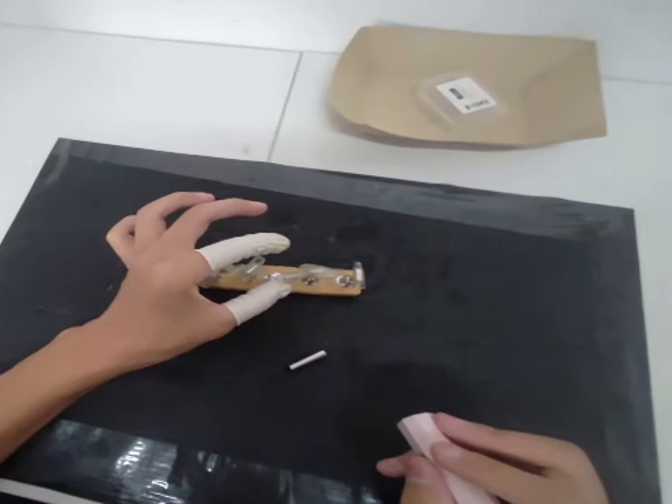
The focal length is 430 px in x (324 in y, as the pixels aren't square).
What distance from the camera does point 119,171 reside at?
31.5 centimetres

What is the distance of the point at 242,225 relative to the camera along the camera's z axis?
31.3cm

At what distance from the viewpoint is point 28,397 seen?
0.19 metres

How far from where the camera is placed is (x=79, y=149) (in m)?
0.32

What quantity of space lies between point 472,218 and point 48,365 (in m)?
0.32

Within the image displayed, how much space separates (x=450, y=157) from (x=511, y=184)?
0.166 feet

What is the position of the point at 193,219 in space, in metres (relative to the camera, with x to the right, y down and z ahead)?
(-0.084, -0.026, 0.246)

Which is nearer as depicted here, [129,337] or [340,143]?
[129,337]

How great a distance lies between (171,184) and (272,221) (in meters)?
0.09

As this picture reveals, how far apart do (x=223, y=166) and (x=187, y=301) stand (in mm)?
170

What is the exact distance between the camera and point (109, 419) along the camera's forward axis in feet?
0.81

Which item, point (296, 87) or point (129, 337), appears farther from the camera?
point (296, 87)

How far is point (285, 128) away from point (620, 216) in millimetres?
258

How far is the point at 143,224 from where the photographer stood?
240mm

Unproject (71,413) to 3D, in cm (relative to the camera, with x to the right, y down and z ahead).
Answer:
(-16.5, 13.8, 23.9)

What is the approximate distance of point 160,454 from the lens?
0.24 m

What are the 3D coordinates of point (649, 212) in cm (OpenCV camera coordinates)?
(20.9, -3.7, 39.2)

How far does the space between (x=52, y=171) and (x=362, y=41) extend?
0.28m

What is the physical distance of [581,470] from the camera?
0.21 metres

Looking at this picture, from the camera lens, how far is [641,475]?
313 mm
